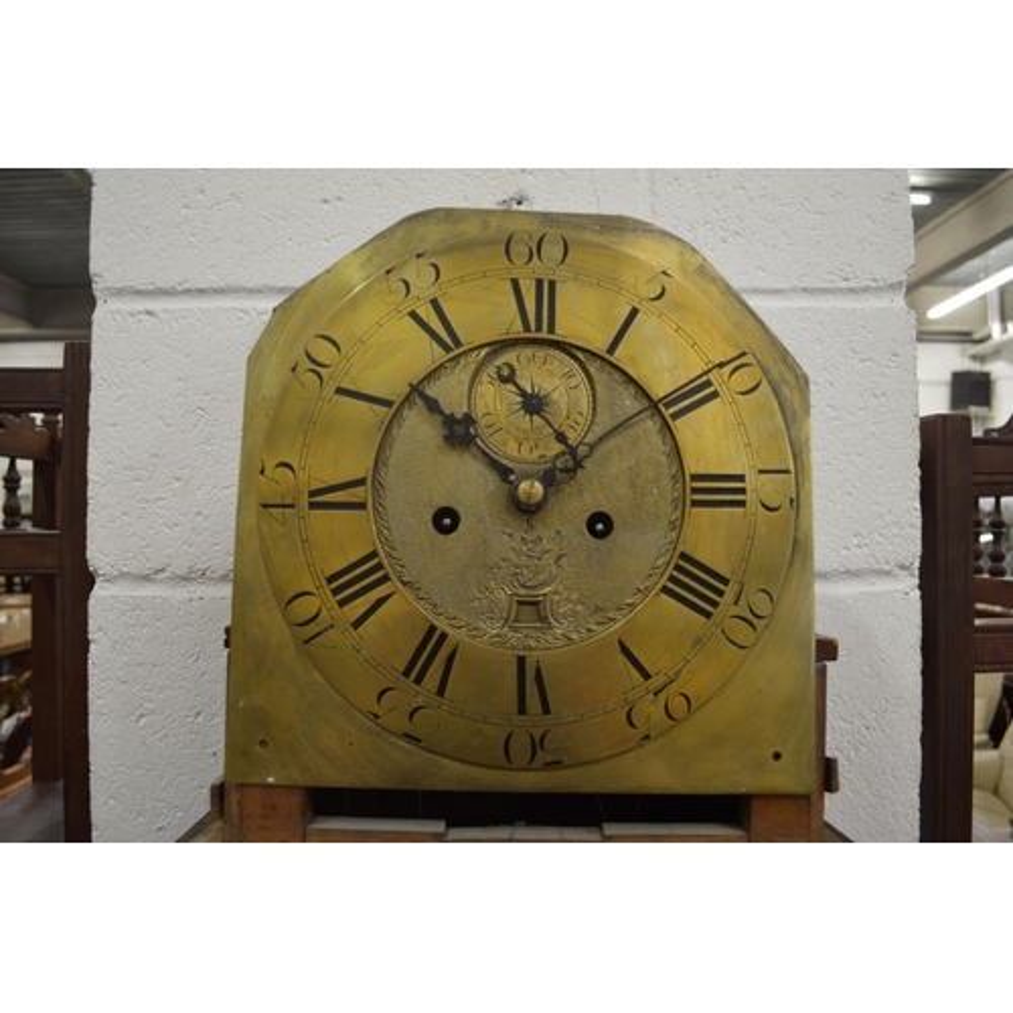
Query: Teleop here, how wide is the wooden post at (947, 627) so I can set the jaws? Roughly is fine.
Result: 3cm
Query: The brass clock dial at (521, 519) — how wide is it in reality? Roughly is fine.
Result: 31cm
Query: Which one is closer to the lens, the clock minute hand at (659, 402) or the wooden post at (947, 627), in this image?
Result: the clock minute hand
